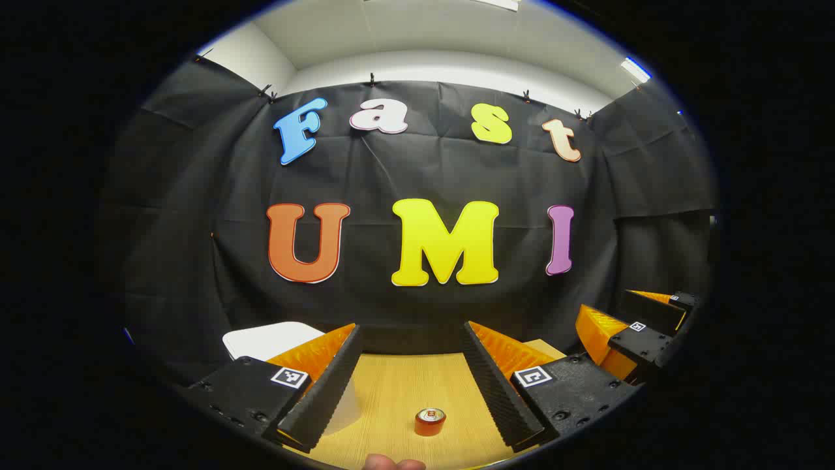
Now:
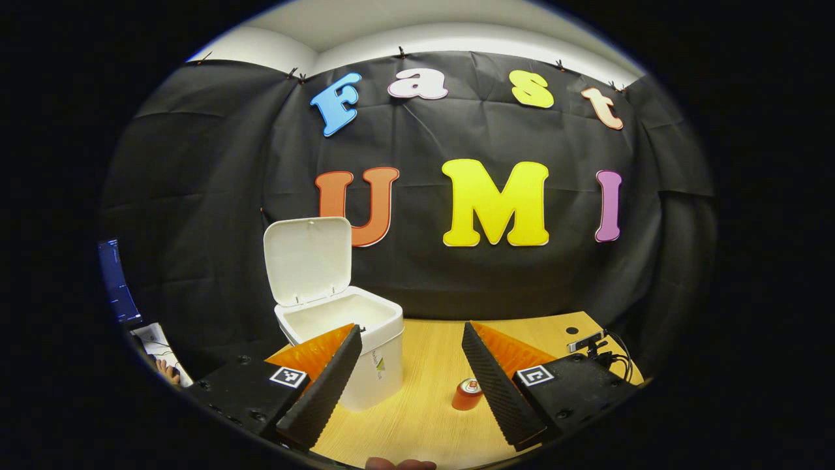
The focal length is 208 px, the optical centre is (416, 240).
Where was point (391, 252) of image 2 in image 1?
[340, 289]
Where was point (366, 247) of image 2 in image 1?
[314, 284]
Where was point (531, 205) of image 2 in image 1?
[480, 244]
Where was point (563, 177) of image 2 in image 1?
[513, 215]
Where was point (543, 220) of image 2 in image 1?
[492, 259]
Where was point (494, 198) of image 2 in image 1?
[443, 238]
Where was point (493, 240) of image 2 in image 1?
[442, 279]
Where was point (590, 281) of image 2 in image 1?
[543, 311]
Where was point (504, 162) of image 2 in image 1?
[455, 202]
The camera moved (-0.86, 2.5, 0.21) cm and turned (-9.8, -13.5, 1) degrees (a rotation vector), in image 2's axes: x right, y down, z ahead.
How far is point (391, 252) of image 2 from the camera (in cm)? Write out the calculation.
Same point in image 1: (340, 289)
Lens distortion: too large to triangulate
Estimated depth ≈ 64.7 cm
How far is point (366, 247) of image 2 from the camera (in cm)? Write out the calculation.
Same point in image 1: (314, 284)
Lens distortion: too large to triangulate
Estimated depth ≈ 65.9 cm
